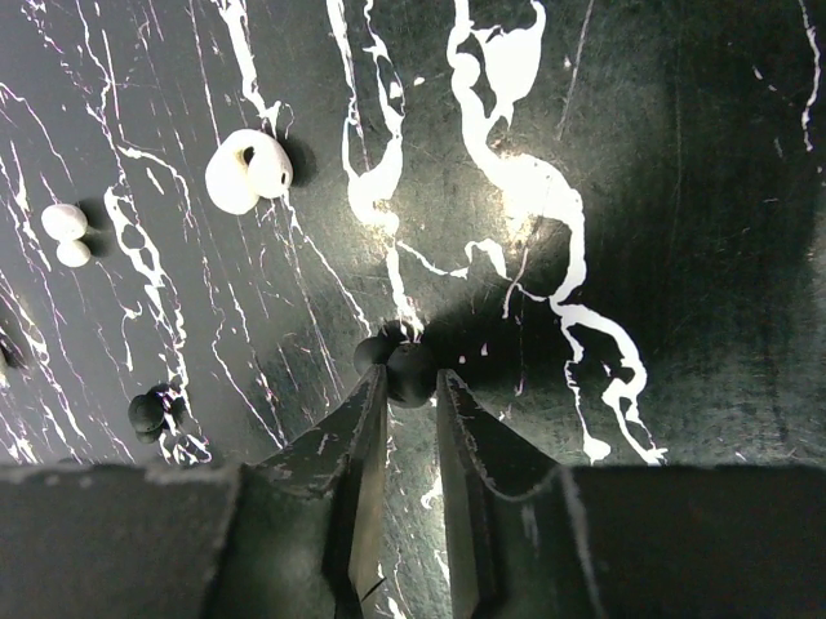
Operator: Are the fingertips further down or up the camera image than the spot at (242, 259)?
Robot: down
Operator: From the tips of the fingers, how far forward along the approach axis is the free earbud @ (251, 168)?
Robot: 4.6 cm
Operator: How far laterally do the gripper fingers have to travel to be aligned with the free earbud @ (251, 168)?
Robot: 4.7 cm to the left
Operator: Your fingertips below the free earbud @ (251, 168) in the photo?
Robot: yes
